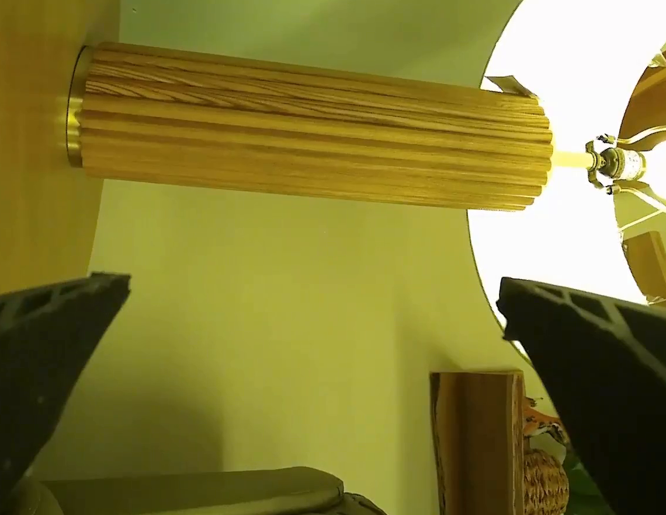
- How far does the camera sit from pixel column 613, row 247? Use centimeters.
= 81.6
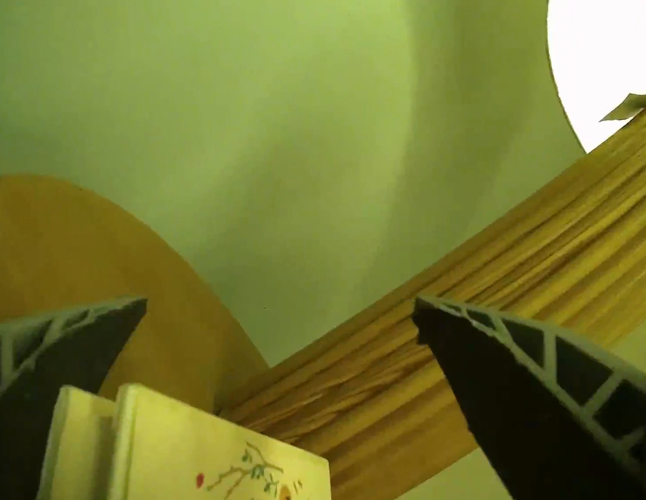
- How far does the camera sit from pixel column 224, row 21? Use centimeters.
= 40.3
